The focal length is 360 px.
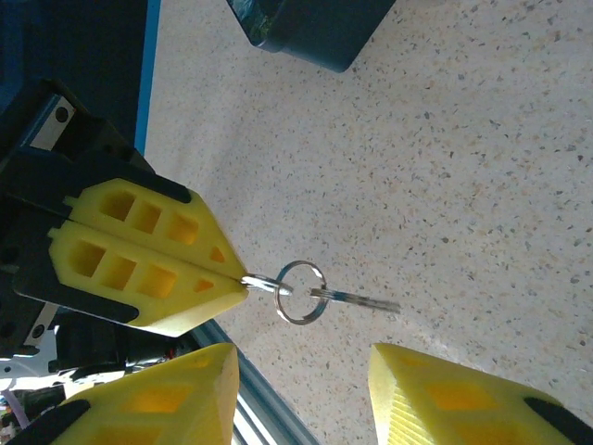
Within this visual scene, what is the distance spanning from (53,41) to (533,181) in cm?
70.9

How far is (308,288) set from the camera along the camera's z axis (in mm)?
297

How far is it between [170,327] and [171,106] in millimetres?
475

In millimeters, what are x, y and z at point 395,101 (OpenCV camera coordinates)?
(62, -80, 232)

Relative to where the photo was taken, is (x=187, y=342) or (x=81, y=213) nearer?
(x=81, y=213)

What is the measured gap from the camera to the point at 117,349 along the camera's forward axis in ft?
1.435

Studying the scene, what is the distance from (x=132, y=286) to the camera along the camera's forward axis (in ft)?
0.383

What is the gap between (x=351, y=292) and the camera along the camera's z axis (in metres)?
0.261

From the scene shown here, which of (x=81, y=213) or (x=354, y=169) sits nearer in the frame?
(x=81, y=213)

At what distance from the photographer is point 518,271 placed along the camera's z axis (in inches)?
6.96

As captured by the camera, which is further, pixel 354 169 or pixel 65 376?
pixel 65 376

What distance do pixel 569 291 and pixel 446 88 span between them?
122mm

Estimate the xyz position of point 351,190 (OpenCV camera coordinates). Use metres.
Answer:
(0.039, -0.026, 0.261)

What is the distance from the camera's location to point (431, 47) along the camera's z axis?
212mm

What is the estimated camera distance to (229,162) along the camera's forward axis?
396mm

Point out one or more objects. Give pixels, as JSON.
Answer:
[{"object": "ring", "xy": [301, 292]}]

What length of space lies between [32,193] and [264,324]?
0.849 feet

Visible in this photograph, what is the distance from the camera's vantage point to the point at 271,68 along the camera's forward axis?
33.7cm
